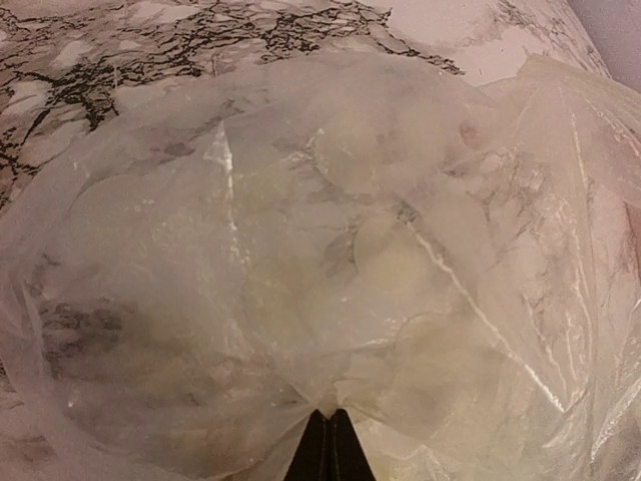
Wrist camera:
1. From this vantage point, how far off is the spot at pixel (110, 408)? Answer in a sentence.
It's 78 millimeters away.
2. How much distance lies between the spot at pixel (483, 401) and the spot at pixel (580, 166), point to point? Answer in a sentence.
My estimate is 214 millimeters.
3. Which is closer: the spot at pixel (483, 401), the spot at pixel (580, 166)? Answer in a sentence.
That would be the spot at pixel (483, 401).
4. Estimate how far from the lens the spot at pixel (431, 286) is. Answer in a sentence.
It's 132 millimeters away.
